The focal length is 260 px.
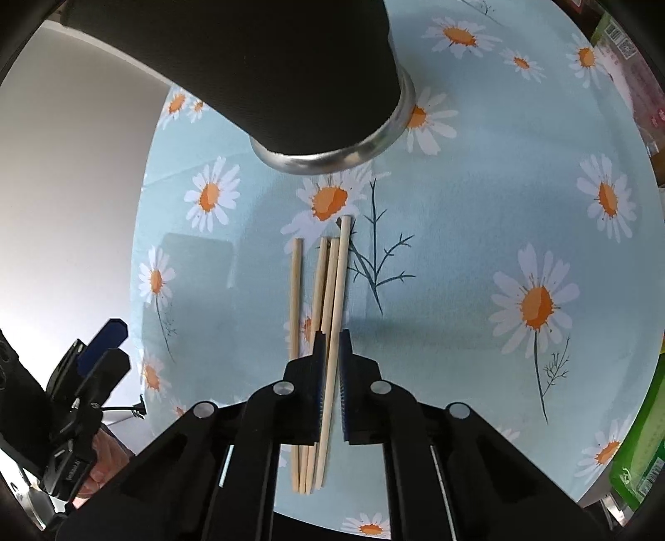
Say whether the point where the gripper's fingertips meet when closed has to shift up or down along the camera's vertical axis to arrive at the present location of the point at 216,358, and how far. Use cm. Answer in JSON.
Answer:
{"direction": "down", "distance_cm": 2.6}

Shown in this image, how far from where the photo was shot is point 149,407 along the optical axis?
215mm

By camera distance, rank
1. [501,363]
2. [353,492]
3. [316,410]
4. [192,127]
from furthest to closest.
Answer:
[192,127]
[353,492]
[501,363]
[316,410]

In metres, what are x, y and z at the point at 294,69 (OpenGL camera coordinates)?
(-0.012, 0.074, -0.069)

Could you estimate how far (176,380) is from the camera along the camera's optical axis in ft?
0.628

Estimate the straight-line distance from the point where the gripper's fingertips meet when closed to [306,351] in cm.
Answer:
2.5

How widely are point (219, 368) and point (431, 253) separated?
0.540 feet

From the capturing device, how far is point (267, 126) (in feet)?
0.355

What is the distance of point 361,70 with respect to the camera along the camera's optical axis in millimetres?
81

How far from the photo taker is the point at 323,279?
144 mm

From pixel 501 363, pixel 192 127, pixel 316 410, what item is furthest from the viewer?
pixel 192 127

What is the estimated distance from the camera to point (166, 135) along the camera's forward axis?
0.667 feet

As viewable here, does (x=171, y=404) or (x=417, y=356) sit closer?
(x=417, y=356)

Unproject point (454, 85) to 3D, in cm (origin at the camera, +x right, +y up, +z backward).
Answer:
(8.1, 12.3, -11.6)

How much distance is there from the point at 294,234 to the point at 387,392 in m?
0.106

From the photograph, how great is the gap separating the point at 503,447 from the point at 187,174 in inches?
10.29

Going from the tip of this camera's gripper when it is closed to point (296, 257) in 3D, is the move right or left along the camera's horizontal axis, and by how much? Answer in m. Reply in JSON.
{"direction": "left", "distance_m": 0.020}

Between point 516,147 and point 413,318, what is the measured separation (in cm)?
12.0

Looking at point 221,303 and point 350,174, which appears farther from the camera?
point 221,303

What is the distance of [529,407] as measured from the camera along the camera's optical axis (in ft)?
0.333

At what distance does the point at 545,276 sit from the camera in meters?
0.103

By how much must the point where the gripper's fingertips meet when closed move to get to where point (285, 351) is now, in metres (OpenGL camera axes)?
(-0.028, -0.010, -0.023)

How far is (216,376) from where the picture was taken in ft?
0.567

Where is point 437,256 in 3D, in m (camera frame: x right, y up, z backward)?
(0.056, 0.010, -0.124)

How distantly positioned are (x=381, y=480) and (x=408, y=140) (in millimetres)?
217

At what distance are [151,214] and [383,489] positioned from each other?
1.017ft

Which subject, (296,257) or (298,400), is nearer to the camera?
(298,400)
